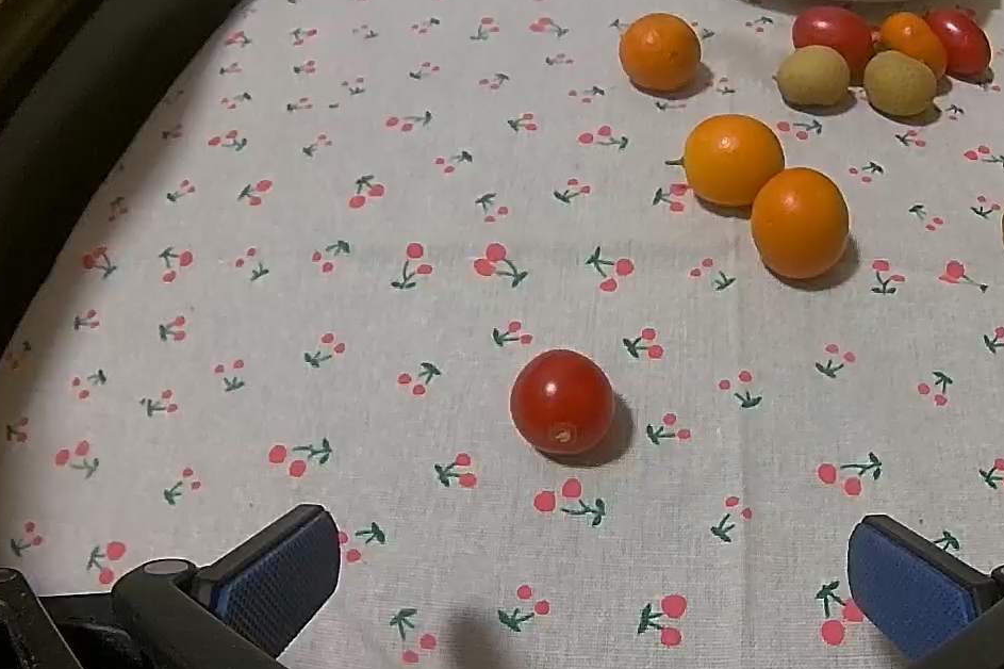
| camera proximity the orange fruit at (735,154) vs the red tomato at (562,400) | The red tomato. |
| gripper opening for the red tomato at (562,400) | 1.1 in. |
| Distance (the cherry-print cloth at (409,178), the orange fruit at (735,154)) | 4.9 in. |
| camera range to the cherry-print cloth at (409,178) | 11.8 in. |
